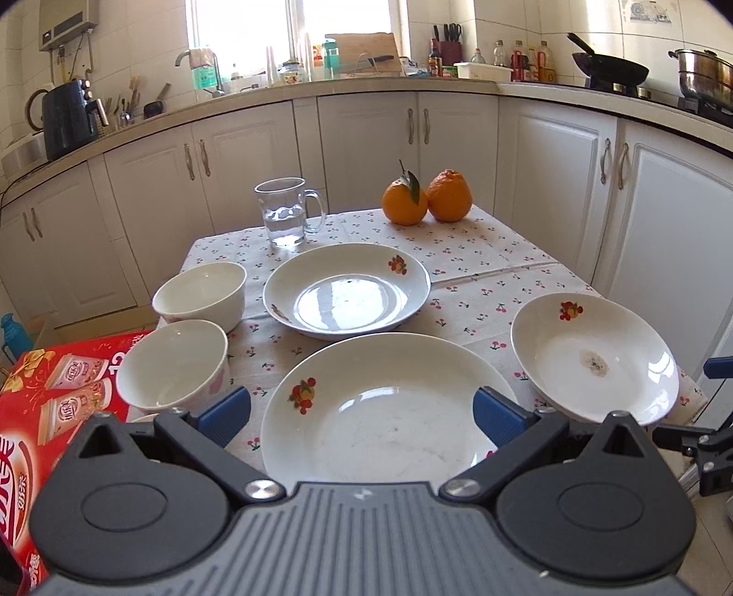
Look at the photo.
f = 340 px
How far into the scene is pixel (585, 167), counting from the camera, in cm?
Estimated at 84.3 cm.
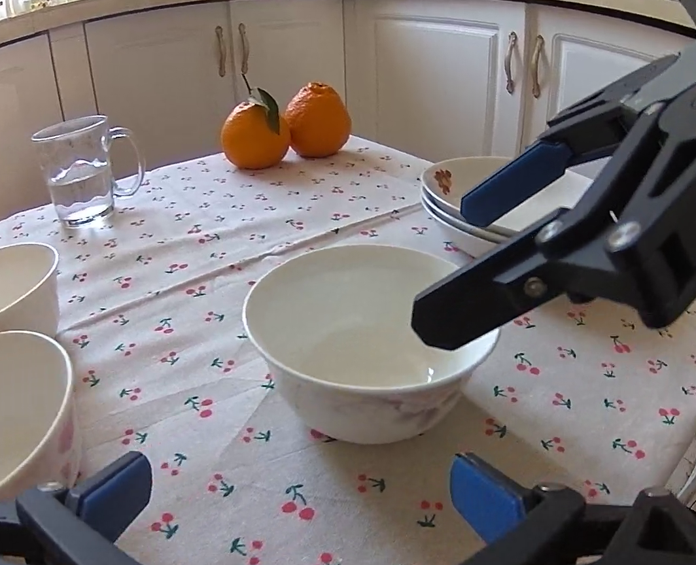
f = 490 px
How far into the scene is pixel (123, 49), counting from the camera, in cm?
Estimated at 99.3 cm.
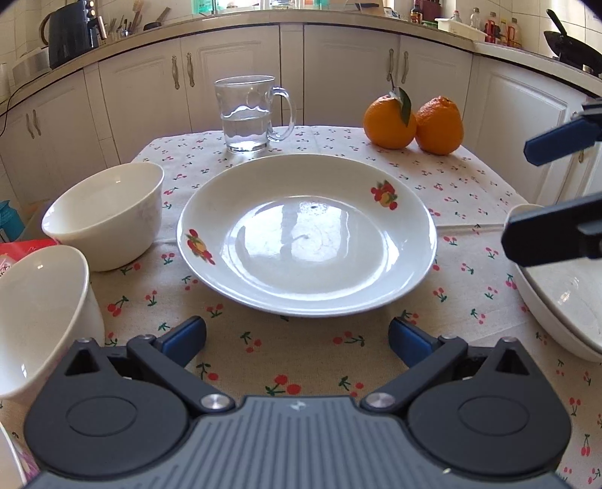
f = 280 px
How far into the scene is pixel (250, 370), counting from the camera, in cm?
Estimated at 13.8 cm.
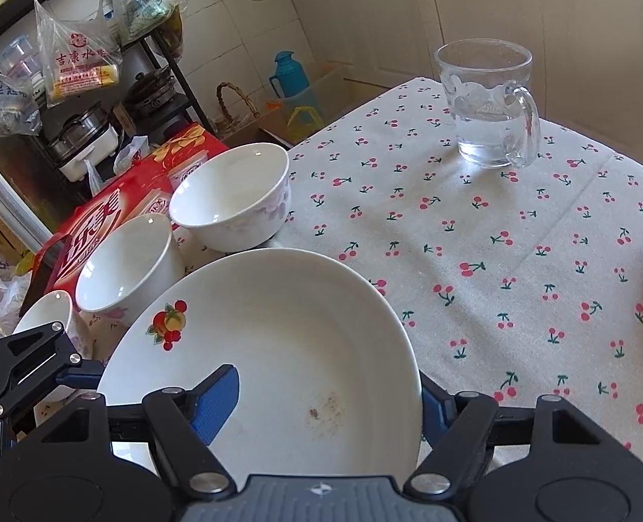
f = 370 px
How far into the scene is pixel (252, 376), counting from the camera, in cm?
Estimated at 16.0 cm.
